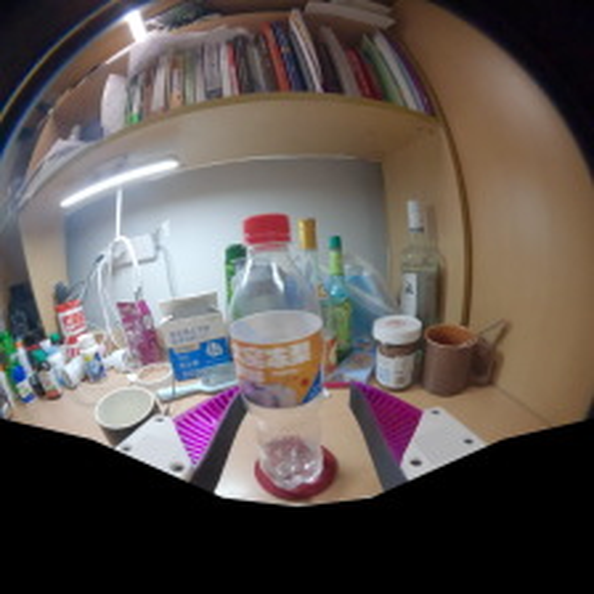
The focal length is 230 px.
Q: Is it more than 10 inches from the camera to the red cap at (266, 232)?
A: no
Q: Report the depth value at the brown mug at (452, 356). A rough figure will do.
A: Roughly 11 inches.
Q: What distance is the white bowl at (125, 409) from the camera at? A rough figure will do.
A: Roughly 8 inches.
Q: Say the depth of the jar at (399, 348). A rough figure will do.
A: The camera is 13 inches from the jar at (399, 348).
Q: Distance between the bookshelf at (266, 120) and the brown mug at (452, 356) please
A rough figure will do.
A: approx 19 inches
Q: how far away is point (290, 133) from the jar at (399, 348)
A rough figure will do.
A: Best guess: 17 inches.
Q: Along the viewing direction, how far away is point (343, 452)? A rough figure will do.
A: Estimated at 9 inches.
